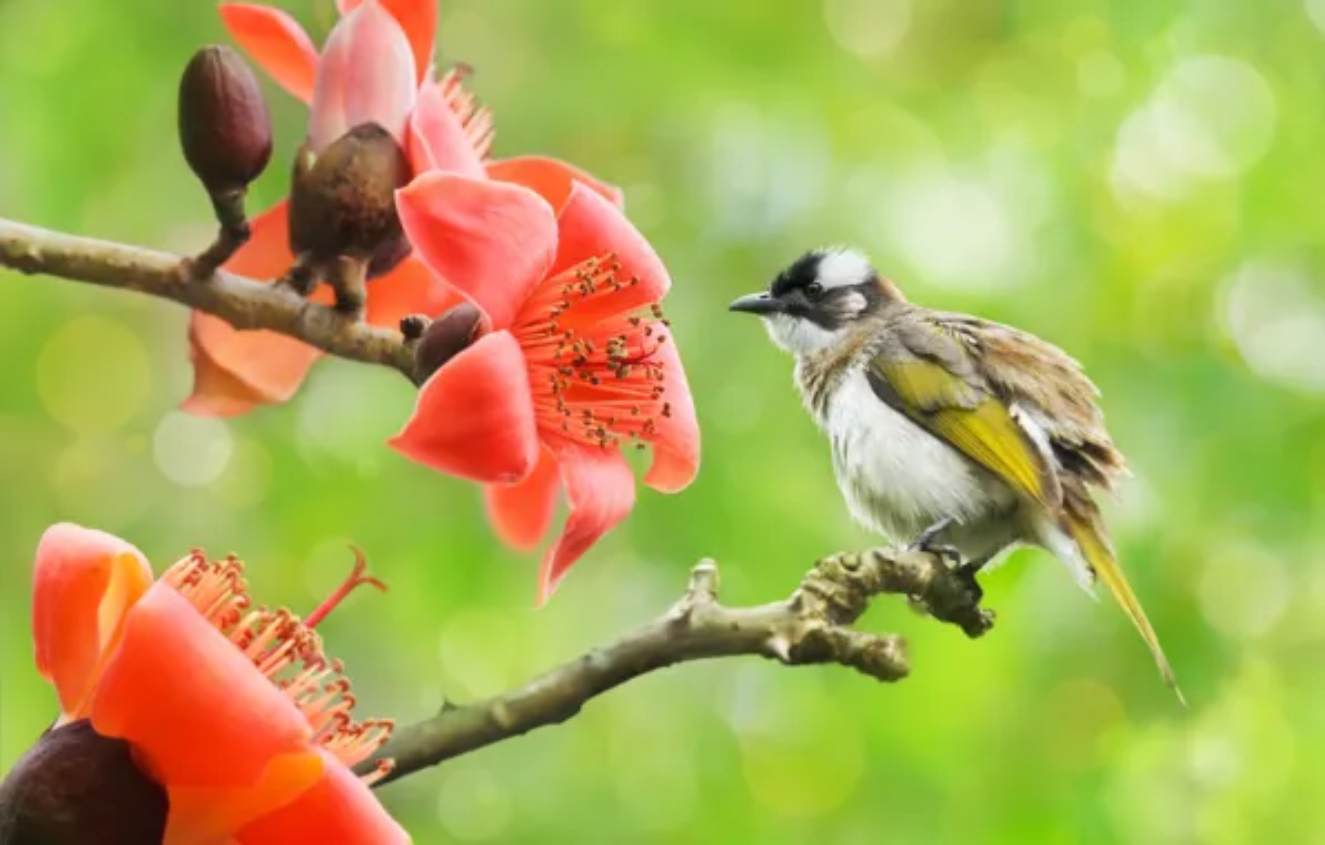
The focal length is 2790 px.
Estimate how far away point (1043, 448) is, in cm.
118.9
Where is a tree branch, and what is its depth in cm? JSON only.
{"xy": [712, 639], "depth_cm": 70.0}
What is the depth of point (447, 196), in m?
0.780
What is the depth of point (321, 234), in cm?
88.2
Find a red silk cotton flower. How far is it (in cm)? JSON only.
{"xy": [548, 361], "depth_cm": 87.4}
